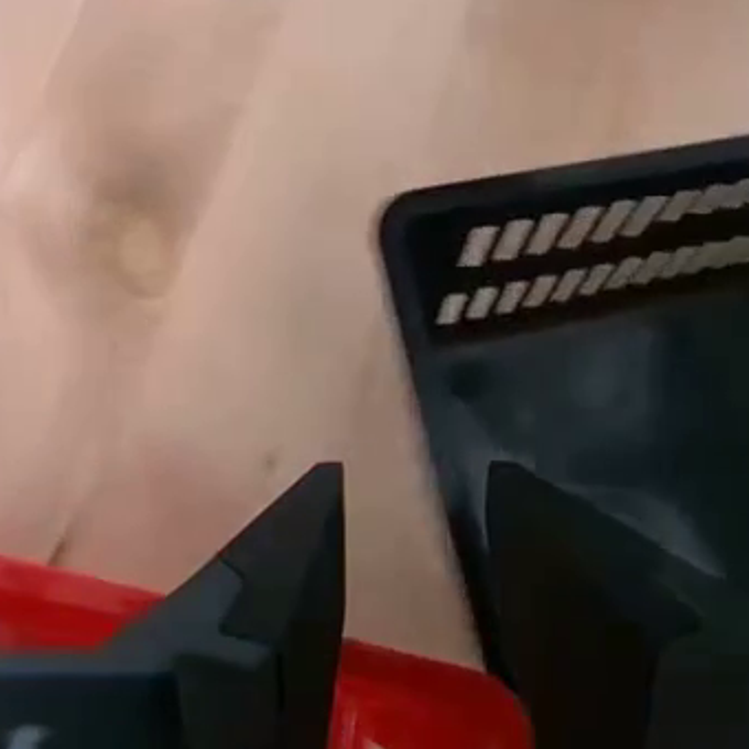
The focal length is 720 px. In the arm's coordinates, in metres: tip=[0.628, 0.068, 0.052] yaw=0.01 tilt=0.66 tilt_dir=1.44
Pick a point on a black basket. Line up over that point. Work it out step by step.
Black basket: at (734, 327)
Where the gripper would land: (384, 535)
Error right in the image ≈ 0.090 m
Error up in the image ≈ 0.051 m
Image right, in the arm's axes = (cos(yaw), sin(yaw)) = (cos(0.01), sin(0.01)) = (1.000, 0.010)
Image up, in the arm's axes = (-sin(yaw), cos(yaw)) = (-0.010, 1.000)
Move = error right * image right + error up * image up = 0.090 * (1.000, 0.010) + 0.051 * (-0.010, 1.000) = (0.089, 0.052) m
New position = tip + move = (0.628, 0.068) + (0.089, 0.052) = (0.717, 0.120) m
Length of the move = sqrt(0.089^2 + 0.052^2) = 0.103 m
Lined up before moving (within 0.02 m)? 0.103 >= 0.02, so no
